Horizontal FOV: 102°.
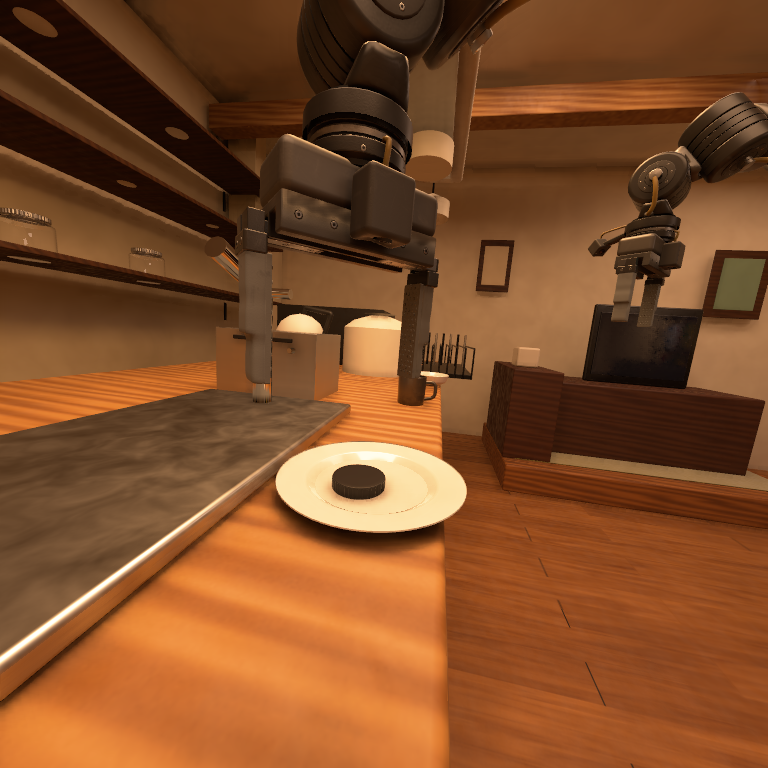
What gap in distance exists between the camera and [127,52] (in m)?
1.893

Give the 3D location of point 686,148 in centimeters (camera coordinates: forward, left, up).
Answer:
(46.0, -45.1, 35.1)

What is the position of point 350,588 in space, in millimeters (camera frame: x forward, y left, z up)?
(260, 28, -173)

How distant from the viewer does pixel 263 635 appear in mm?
215

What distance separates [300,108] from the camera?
2.383m

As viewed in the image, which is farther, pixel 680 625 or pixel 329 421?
pixel 680 625

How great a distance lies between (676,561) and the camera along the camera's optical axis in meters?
1.737

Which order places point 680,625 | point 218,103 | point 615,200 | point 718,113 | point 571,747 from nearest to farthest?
point 718,113 → point 571,747 → point 680,625 → point 218,103 → point 615,200

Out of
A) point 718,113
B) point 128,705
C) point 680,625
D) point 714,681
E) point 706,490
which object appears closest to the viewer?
point 128,705

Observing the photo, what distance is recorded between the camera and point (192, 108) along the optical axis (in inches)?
94.01

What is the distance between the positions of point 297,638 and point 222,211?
342.9 centimetres

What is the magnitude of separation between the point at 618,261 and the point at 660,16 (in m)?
2.518

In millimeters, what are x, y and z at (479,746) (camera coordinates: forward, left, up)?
(883, -274, -1038)

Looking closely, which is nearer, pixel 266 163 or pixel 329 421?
pixel 266 163

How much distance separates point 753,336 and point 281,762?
4.900m

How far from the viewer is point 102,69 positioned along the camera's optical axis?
58.28 inches

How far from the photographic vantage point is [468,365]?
368.2 cm

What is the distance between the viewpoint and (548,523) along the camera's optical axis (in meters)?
2.019

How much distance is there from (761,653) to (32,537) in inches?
88.47

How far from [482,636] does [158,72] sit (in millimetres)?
3762

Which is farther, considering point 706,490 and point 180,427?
point 706,490

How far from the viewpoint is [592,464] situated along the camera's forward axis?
2490mm

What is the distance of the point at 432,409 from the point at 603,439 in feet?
8.024
